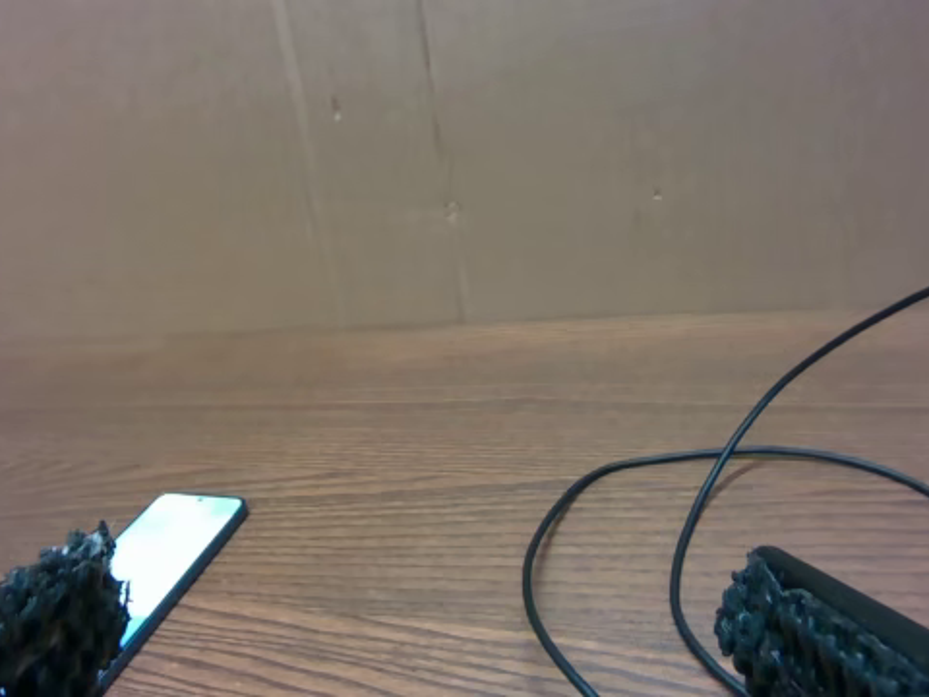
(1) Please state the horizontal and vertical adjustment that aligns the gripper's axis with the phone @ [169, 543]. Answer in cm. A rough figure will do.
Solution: 17 cm left, 21 cm down.
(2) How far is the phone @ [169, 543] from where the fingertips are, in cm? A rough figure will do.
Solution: 36 cm.
